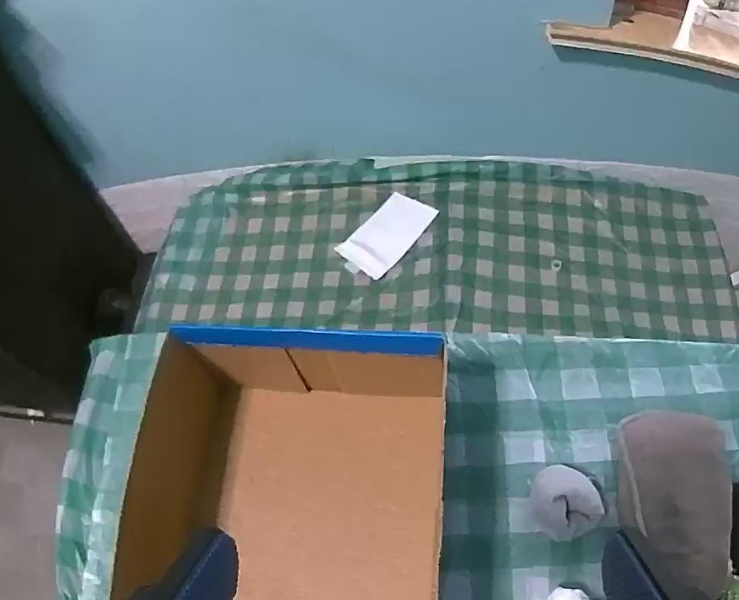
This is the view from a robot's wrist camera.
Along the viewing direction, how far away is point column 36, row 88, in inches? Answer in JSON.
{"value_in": 34.2}
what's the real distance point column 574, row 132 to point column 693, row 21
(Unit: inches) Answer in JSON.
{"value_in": 13.9}
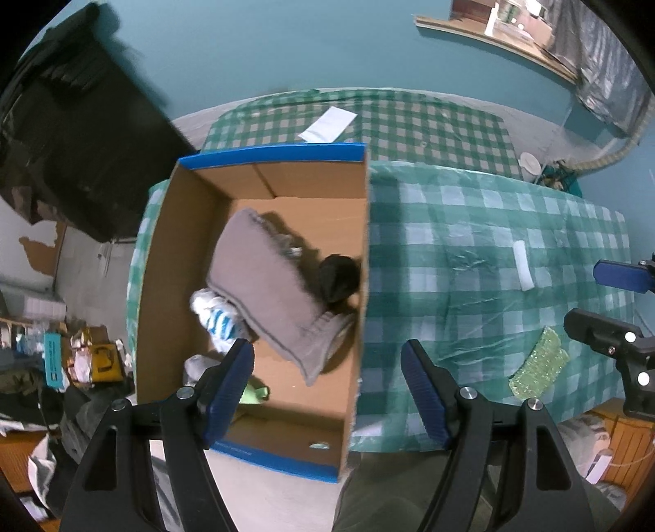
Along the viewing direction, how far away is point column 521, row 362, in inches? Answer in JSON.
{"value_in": 9.8}
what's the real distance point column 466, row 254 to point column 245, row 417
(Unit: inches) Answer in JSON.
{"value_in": 13.7}
